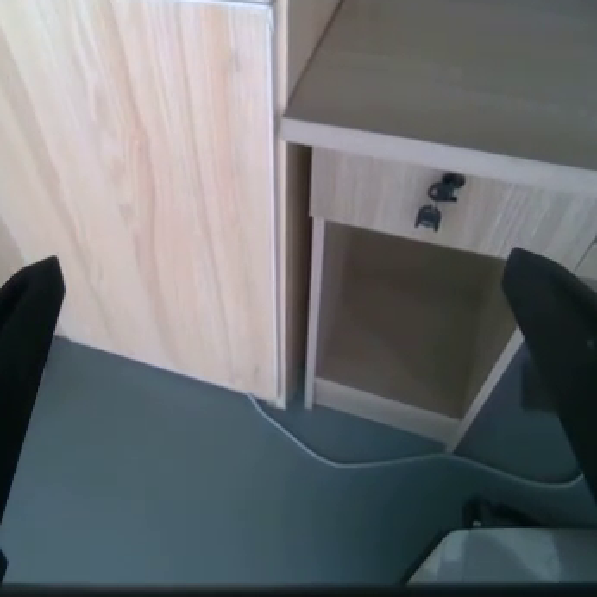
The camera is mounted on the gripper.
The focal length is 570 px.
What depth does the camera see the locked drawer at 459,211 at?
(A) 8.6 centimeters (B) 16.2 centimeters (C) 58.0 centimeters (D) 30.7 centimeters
C
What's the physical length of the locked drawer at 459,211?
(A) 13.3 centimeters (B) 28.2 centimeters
B
